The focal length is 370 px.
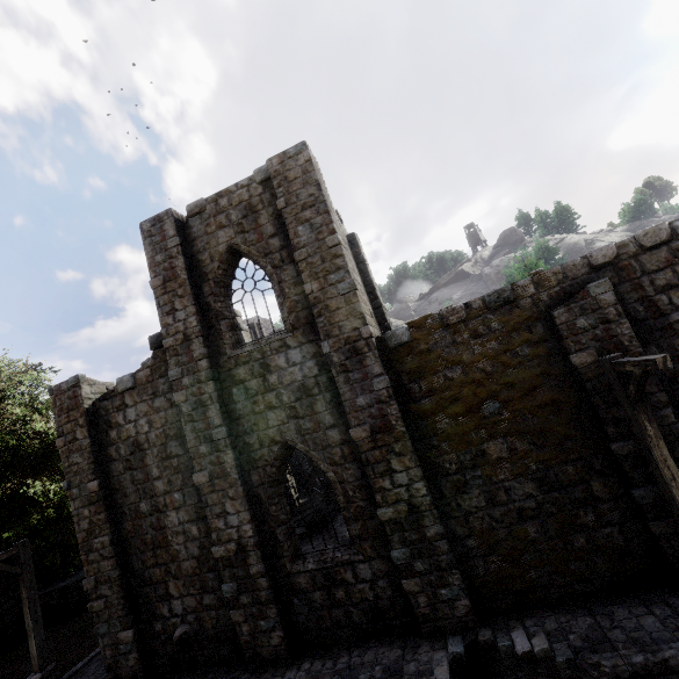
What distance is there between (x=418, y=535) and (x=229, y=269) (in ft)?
29.2

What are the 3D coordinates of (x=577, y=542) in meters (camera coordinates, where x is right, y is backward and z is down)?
(5.20, -8.39, 4.45)

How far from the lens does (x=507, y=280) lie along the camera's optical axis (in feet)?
165

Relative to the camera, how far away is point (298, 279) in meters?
10.5

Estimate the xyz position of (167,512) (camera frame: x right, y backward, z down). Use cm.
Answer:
(-509, -1086, 510)

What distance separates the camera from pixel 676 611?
7.24 metres

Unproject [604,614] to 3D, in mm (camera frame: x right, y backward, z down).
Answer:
(5292, -7702, 5508)

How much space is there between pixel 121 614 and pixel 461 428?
11.1 metres

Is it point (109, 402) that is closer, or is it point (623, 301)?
point (623, 301)

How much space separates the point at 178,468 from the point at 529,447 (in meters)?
9.50

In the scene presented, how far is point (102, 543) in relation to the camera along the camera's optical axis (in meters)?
10.9

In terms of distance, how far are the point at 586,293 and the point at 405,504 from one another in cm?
634

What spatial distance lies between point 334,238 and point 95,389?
31.0 ft

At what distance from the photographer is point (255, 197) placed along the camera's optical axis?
36.3ft

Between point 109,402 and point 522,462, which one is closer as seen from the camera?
point 522,462

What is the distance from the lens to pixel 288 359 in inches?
406

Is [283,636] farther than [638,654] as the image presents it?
Yes

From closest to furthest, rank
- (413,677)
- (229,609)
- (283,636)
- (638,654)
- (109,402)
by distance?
(638,654) → (413,677) → (283,636) → (229,609) → (109,402)

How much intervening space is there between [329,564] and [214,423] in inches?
188

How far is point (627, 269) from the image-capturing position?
8.58 meters

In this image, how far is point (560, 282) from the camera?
8.89 metres

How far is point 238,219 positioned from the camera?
36.5ft

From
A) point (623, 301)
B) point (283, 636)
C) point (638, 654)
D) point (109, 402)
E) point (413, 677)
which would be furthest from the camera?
point (109, 402)
